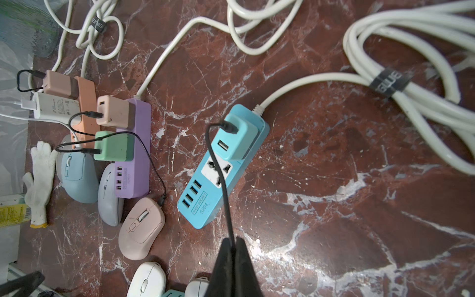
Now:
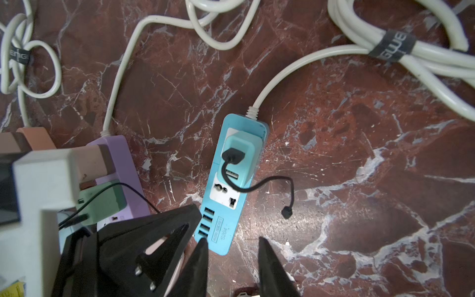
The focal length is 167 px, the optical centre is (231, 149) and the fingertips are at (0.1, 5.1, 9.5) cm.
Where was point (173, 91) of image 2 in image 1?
[200, 78]
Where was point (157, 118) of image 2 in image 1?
[181, 97]
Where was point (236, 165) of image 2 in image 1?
[227, 133]
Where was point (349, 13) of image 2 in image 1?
[356, 48]
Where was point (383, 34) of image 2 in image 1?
[382, 69]
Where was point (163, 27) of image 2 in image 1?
[208, 28]
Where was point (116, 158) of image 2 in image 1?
[138, 119]
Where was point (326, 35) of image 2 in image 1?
[337, 63]
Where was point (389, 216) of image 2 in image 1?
[359, 242]
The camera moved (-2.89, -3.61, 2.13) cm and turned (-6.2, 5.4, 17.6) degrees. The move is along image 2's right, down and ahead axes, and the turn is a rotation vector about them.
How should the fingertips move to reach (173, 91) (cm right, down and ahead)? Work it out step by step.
In image 1: (200, 78)
Lens distortion: small, but non-square pixels can throw off triangulation
Estimated depth ≈ 23.0 cm
Right of the camera ≈ -8.0 cm
Down from the camera ≈ -7.4 cm
From the fingertips = (right, down, depth) - fingertips = (-8.0, -7.4, 23.0) - (0.1, 5.1, 9.5) = (-8.1, -12.5, 13.5) cm
Is that point where the fingertips would close? no
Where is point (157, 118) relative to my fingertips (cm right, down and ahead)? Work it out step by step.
In image 1: (181, 97)
Lens distortion: small, but non-square pixels can throw off triangulation
Estimated depth ≈ 24.4 cm
Right of the camera ≈ -10.8 cm
Down from the camera ≈ -4.2 cm
From the fingertips = (right, down, depth) - fingertips = (-10.8, -4.2, 24.4) - (0.1, 5.1, 9.5) = (-10.9, -9.3, 14.9) cm
Is that point where the fingertips would close? no
